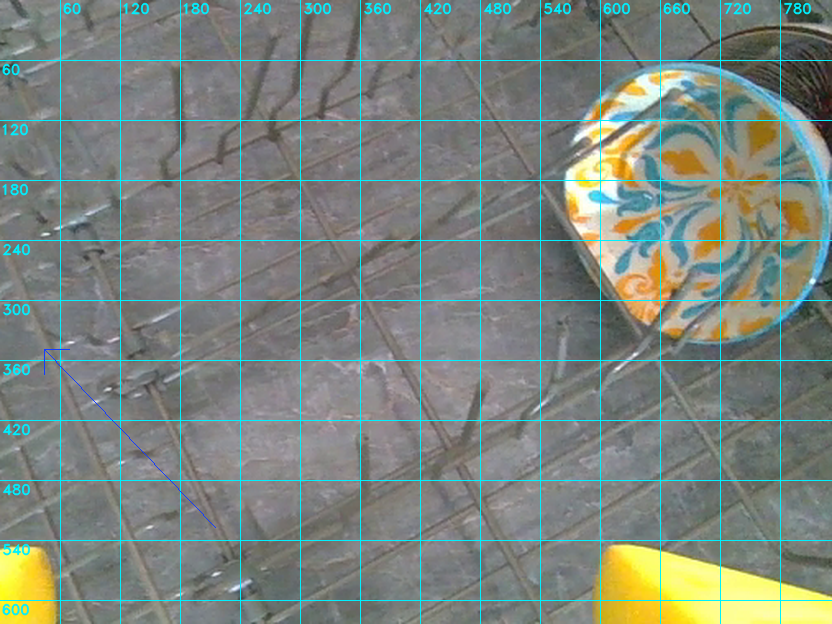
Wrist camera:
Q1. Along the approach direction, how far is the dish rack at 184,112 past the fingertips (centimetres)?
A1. 32 centimeters.

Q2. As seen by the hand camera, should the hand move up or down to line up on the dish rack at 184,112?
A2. Up.

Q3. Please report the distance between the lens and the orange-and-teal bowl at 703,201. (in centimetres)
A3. 31 centimeters.

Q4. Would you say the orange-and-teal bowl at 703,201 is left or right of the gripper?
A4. Right.

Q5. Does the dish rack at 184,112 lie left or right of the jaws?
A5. Left.

